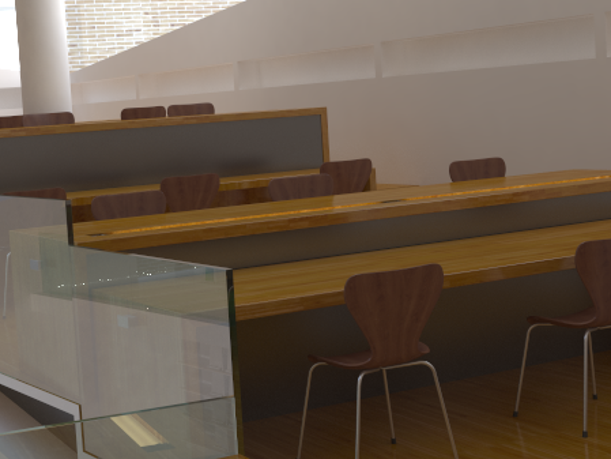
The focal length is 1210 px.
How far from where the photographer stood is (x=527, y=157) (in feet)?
25.6

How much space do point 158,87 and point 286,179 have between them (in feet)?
22.6

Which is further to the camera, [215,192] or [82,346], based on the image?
[215,192]

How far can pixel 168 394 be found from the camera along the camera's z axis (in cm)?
390

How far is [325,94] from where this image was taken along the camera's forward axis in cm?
968

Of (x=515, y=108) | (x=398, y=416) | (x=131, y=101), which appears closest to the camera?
(x=398, y=416)

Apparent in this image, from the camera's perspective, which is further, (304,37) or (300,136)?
(304,37)

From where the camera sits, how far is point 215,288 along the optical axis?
3.59 metres

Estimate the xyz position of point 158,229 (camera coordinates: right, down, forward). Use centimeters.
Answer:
(-58, 0, 473)

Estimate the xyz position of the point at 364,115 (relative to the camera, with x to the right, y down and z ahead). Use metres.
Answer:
(0.44, -0.87, 9.26)

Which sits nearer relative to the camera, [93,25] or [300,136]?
[300,136]

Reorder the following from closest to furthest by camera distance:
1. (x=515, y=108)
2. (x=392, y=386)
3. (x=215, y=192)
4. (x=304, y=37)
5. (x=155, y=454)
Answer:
(x=155, y=454) → (x=392, y=386) → (x=215, y=192) → (x=515, y=108) → (x=304, y=37)

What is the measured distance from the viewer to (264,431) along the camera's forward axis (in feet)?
15.3

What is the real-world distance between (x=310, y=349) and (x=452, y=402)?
605mm

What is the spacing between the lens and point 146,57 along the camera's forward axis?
12.5m

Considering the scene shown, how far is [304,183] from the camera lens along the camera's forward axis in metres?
6.27

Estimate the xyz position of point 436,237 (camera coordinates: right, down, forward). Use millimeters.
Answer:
(559, 34, 5311)

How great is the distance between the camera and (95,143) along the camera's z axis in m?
7.45

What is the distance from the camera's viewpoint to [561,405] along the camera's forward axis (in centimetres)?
487

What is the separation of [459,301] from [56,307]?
5.86 feet

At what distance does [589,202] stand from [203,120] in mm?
2908

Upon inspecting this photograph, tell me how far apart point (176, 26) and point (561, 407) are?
809 cm

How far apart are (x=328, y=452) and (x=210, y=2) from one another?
773 cm
